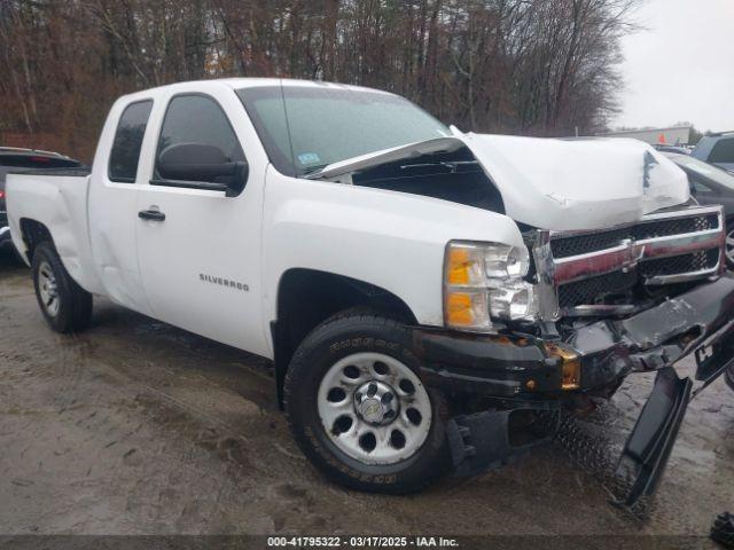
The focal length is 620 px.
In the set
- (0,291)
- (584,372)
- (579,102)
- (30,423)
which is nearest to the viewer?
(584,372)

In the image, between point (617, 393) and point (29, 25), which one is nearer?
point (617, 393)

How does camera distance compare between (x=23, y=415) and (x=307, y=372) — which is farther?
(x=23, y=415)

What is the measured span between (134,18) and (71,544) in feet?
58.9

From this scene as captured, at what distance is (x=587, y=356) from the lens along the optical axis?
2.43 metres

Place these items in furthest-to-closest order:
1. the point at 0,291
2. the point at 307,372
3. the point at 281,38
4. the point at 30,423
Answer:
the point at 281,38, the point at 0,291, the point at 30,423, the point at 307,372

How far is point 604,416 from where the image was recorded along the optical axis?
378 cm

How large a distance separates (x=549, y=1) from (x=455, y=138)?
20.8m

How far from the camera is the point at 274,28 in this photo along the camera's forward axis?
16.8 metres

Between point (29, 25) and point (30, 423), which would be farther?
point (29, 25)

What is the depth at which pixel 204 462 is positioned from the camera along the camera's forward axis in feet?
10.6

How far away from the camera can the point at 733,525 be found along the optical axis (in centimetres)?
256

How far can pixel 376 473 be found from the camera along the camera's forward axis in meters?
2.85

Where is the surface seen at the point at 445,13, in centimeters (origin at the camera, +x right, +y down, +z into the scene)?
(249, -832, 1958)

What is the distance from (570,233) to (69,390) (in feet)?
11.2

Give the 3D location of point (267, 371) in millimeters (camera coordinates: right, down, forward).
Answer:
(-717, 700, 4457)

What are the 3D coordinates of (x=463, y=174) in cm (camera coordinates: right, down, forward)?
(50, -52, 321)

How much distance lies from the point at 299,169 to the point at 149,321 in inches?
128

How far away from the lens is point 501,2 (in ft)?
68.5

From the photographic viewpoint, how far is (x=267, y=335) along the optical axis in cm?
324

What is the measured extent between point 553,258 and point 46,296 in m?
4.67

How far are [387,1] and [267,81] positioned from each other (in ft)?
51.7

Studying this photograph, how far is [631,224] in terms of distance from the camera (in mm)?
3012
